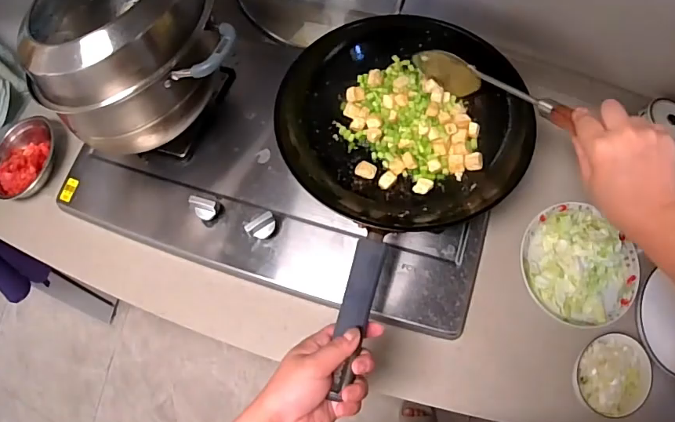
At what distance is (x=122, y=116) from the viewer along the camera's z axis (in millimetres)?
614

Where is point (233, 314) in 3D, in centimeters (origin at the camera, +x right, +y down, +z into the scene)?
(-15.1, 14.4, 66.5)

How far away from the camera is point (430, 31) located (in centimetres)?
67.6

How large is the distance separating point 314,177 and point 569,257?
36.2 cm

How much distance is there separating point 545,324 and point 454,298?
137mm

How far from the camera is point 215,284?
69.1cm

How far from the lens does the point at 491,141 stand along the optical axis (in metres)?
0.661

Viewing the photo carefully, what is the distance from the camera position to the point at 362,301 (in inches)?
18.75

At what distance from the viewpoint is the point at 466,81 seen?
2.269 feet

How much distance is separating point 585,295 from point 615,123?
35.1cm

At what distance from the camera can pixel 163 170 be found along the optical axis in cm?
78.3

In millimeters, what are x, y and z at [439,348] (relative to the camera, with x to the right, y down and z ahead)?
(136, 188, 628)

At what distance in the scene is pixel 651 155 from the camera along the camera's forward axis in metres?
0.316

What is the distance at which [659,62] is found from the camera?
70.8 centimetres

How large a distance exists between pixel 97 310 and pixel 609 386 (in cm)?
151.7

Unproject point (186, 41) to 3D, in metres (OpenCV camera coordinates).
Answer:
(-0.201, -0.214, 0.572)
